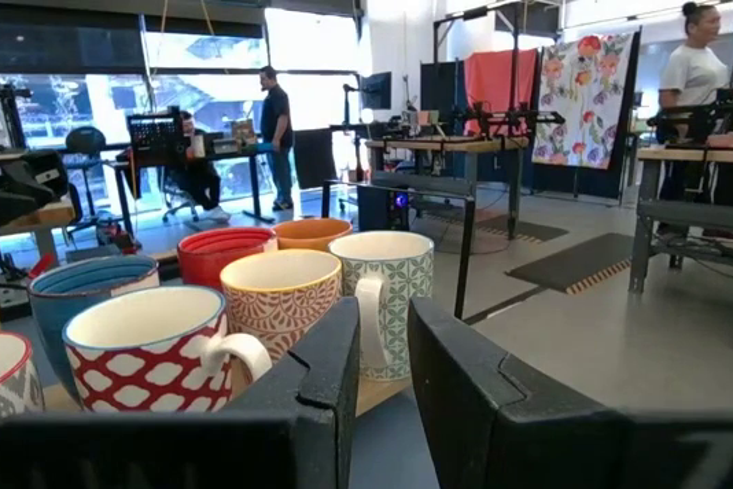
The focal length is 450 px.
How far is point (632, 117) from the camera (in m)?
4.20
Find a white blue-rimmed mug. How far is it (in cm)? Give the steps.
Position in the image: (153, 348)
Edge pixels: (66, 348), (265, 348)
Size in the image = 265 - 66 = 199 px
Actual size ≈ 10.0 cm
Depth = focal length * actual size / size in the image = 450 * 10.0 / 199 = 22.6 cm
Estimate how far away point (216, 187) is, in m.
3.47
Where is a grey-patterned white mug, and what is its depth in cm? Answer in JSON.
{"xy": [385, 256], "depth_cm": 34.6}
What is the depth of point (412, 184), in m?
2.85
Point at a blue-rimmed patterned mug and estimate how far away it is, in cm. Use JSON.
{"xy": [52, 287], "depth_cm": 32.3}
